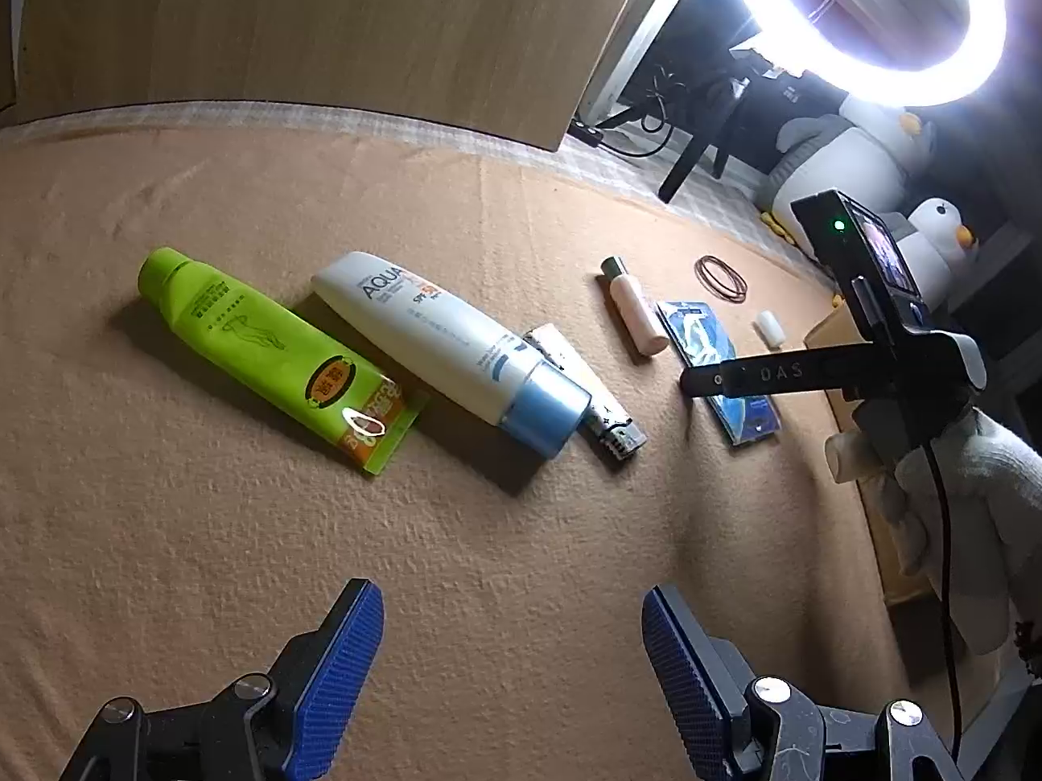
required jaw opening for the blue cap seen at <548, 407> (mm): 29
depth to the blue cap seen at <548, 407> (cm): 21.2
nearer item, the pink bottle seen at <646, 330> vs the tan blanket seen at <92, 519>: tan blanket
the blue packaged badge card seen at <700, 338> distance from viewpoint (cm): 31.3
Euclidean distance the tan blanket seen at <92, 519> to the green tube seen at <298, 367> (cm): 11.1
